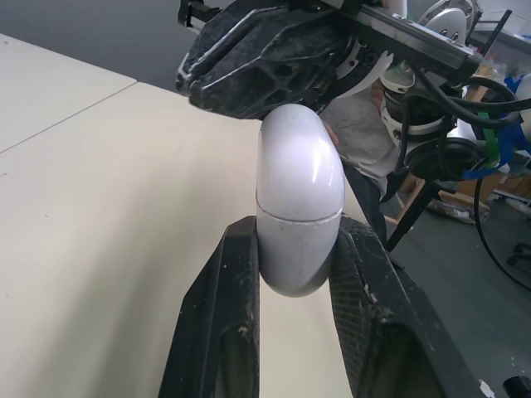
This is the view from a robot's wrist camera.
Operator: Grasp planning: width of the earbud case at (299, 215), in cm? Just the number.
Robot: 2
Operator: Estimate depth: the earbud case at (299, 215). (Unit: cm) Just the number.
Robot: 7
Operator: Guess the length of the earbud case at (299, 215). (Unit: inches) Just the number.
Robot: 2
